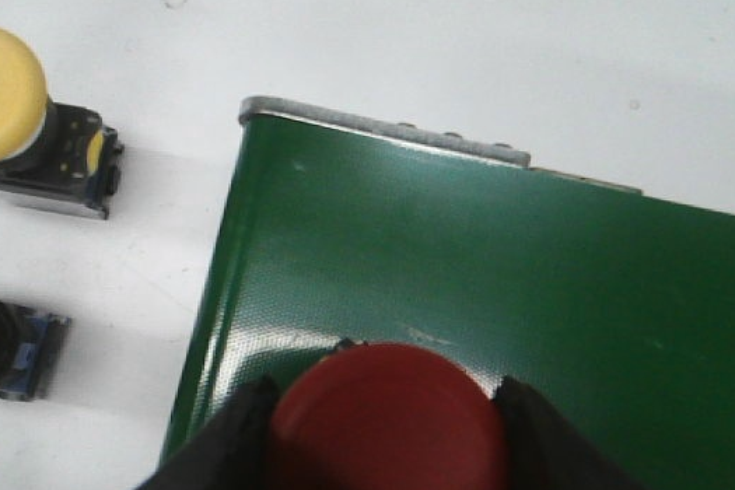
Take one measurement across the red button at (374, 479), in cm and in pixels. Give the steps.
True size ≈ 3.8 cm
Opposite edges: (263, 479), (506, 479)
Size in the image = 506 - 263 = 243 px
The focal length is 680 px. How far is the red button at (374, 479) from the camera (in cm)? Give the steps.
Depth = focal length * true size / size in the image = 680 * 3.8 / 243 = 10.6 cm
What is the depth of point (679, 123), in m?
0.270
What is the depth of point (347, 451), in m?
0.106
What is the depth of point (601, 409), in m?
0.180
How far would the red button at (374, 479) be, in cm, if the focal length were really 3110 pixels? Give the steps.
Depth = focal length * true size / size in the image = 3110 * 3.8 / 243 = 48.6 cm
